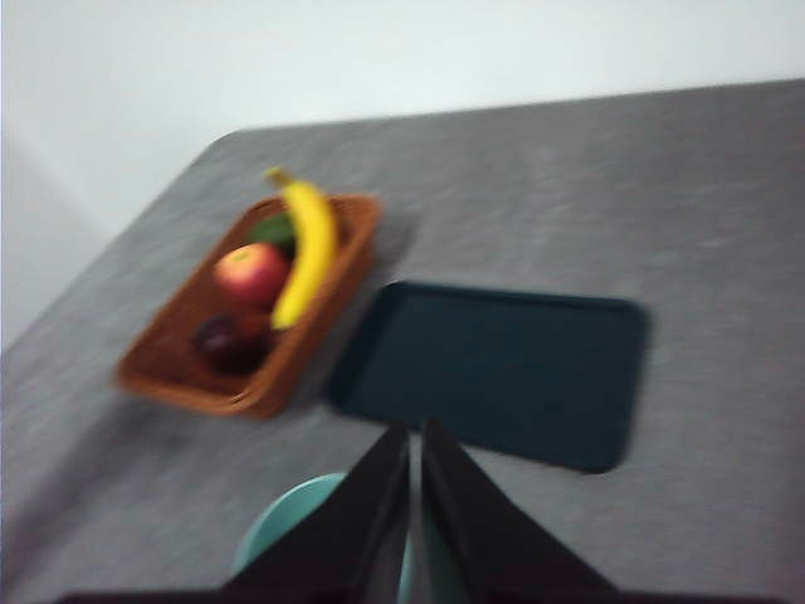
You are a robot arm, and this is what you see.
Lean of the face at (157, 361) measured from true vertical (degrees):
23°
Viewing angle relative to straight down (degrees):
48°
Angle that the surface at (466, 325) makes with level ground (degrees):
0°
